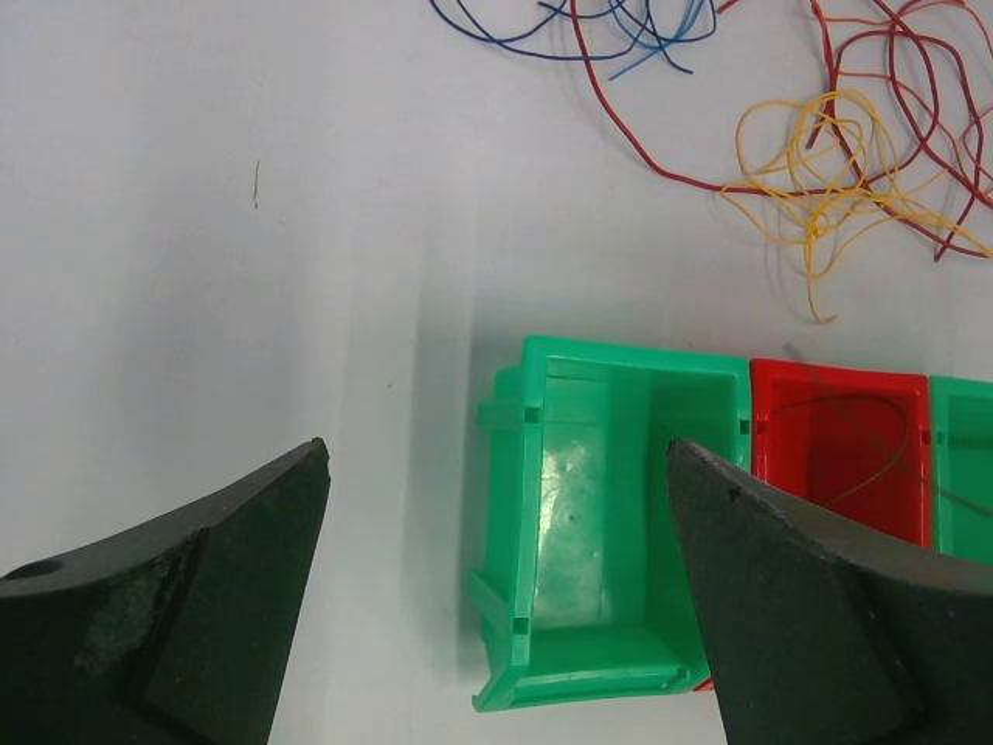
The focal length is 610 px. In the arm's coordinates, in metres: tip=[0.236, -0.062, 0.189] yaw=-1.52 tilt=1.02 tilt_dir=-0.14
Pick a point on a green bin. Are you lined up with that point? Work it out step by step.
Green bin: pixel (581, 590)
Where the gripper would land if lowered straight down: (397, 447)
Gap right in the picture ≈ 0.105 m
Gap up in the picture ≈ -0.082 m
Picture right, in the arm's axes = (cos(yaw), sin(yaw)) = (cos(-1.52), sin(-1.52)) = (0.051, -0.999)
Picture up, in the arm's axes = (-sin(yaw), cos(yaw)) = (0.999, 0.051)
Move = gap right * picture right + gap up * picture up = 0.105 * (0.051, -0.999) + (-0.082) * (0.999, 0.051) = (-0.077, -0.109) m
Target = tip + move = (0.236, -0.062) + (-0.077, -0.109) = (0.159, -0.171) m
Length of the move = sqrt((-0.077)^2 + (-0.109)^2) = 0.133 m
Lined up (within 0.02 m)? 0.133 >= 0.02, so no
